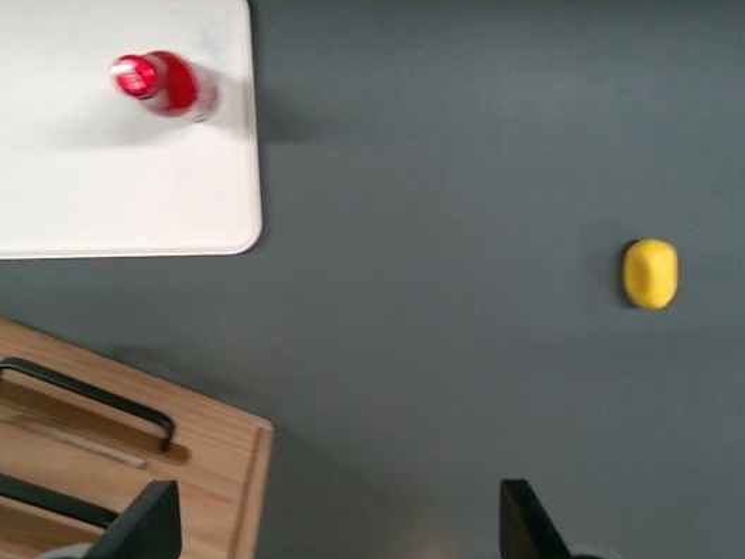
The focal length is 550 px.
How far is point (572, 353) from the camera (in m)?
0.665
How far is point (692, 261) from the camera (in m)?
0.644
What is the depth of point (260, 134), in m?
0.553
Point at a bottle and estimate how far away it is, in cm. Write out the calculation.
Location: (174, 88)
Endpoints: (152, 110), (177, 55)
Span in pixels = sqrt((177 - 152)**2 + (110 - 55)**2) = 60 px
Actual span ~ 4.6 cm
Distance from the camera = focal length * actual span / span in pixels = 550 * 4.6 / 60 = 42.2 cm
